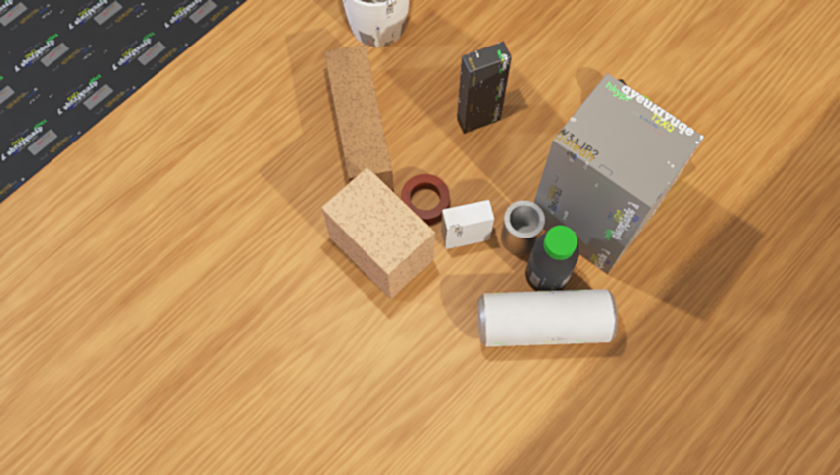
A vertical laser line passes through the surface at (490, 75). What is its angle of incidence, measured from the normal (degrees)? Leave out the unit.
90
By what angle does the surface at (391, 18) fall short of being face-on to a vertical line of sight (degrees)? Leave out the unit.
87
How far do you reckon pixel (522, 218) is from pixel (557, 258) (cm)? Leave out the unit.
11
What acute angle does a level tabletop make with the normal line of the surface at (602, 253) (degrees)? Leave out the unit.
0
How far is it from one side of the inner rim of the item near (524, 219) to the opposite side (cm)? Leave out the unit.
3
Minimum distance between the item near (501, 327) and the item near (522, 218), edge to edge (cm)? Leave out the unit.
5
